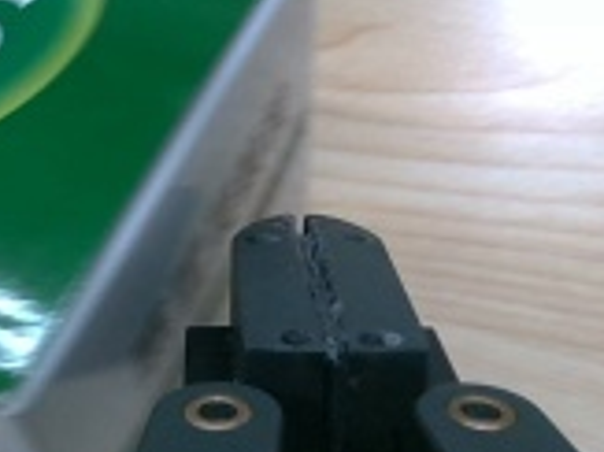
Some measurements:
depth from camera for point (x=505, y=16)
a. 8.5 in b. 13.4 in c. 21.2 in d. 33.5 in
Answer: a.
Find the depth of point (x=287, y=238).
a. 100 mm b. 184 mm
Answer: a.
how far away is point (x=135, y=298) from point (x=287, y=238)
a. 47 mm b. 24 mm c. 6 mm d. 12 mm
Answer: b.
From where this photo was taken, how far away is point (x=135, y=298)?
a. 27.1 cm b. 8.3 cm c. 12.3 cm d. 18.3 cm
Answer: b.
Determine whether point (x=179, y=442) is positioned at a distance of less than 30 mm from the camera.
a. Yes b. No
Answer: b.
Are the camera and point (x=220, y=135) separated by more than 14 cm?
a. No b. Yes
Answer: a.
